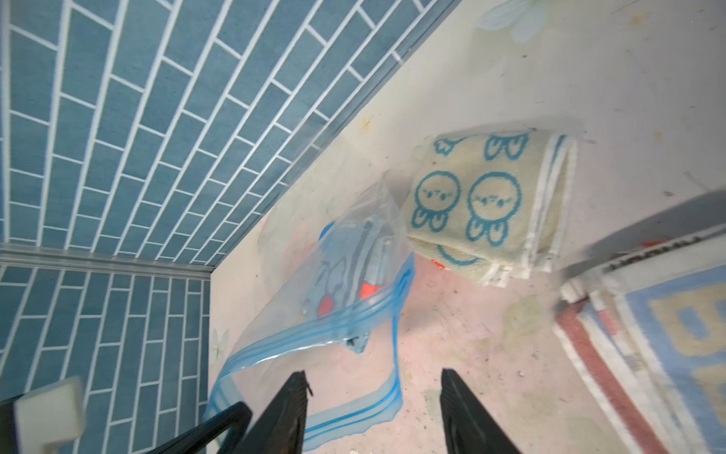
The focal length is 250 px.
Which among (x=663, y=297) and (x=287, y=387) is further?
(x=663, y=297)

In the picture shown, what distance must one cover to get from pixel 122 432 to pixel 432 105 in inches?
33.04

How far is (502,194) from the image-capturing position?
0.241 meters

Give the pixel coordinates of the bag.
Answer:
(314, 307)

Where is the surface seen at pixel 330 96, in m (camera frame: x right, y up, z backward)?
(-0.063, 0.227, -0.448)

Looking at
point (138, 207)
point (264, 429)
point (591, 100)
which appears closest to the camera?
point (264, 429)

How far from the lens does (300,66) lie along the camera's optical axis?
0.396 m

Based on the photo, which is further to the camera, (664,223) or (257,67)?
(257,67)

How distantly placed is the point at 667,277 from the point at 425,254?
177mm

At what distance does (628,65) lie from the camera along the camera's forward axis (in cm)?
21.8

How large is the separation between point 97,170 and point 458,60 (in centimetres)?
61.9

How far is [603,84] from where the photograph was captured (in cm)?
22.7

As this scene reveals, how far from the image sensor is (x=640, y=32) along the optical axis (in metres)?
0.217

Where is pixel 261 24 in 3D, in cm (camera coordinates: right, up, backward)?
(-14.0, 26.1, -33.8)

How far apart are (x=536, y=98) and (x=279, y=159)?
45.2cm

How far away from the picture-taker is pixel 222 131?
1.488 feet

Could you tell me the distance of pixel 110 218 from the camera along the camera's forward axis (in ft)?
1.789

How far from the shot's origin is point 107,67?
0.335 metres
